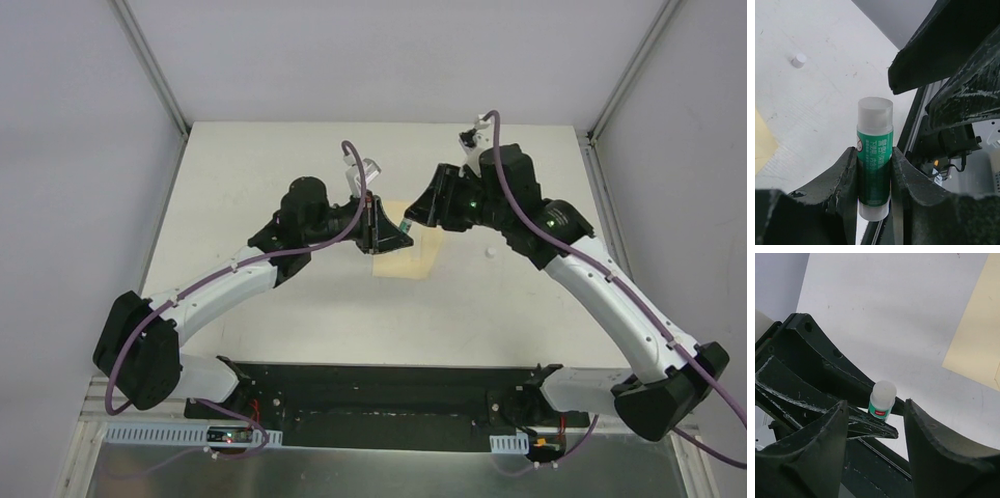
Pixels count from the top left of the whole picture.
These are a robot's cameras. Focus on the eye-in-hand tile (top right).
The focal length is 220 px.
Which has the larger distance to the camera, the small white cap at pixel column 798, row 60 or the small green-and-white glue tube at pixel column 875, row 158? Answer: The small white cap
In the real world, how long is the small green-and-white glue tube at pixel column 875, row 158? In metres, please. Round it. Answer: 0.07 m
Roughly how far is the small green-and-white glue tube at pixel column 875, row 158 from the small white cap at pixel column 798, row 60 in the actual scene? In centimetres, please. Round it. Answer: 34 cm
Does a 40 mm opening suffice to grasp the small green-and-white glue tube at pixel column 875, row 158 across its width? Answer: Yes
